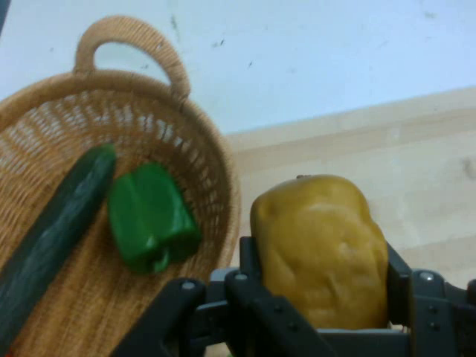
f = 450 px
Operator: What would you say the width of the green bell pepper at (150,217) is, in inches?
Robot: 2.4
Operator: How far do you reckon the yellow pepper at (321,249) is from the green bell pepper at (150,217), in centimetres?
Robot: 22.4
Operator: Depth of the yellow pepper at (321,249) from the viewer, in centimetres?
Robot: 14.7
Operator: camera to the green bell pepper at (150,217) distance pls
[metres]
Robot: 0.349
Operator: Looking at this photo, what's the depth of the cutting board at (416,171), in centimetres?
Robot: 41.9
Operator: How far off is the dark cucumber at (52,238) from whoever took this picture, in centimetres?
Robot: 36.5
